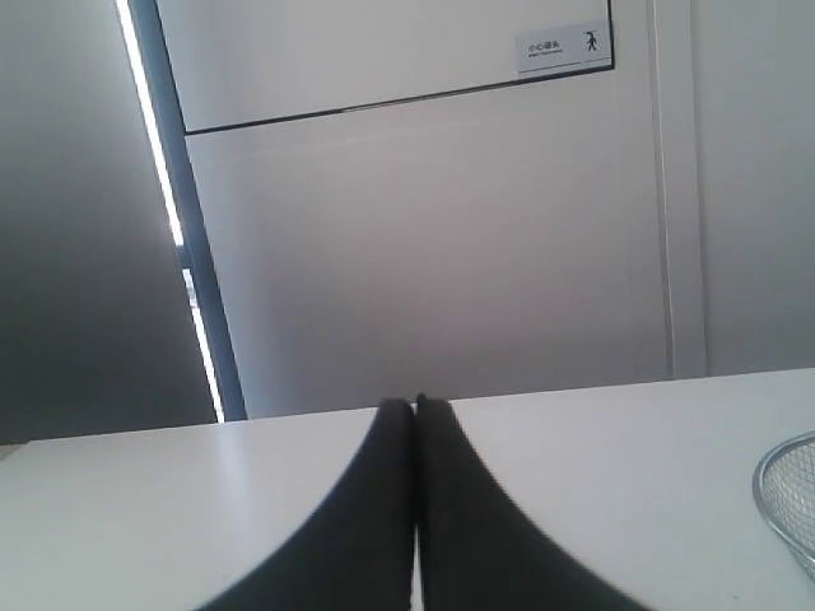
Projected onto the approach axis, the distance from the fingertips to the basket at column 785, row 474 comes to 25 cm.
Relative to the gripper, the basket is on the right.
Aligning the fingers with the basket, as seen in the wrist camera, takes a vertical move of 20 cm down.
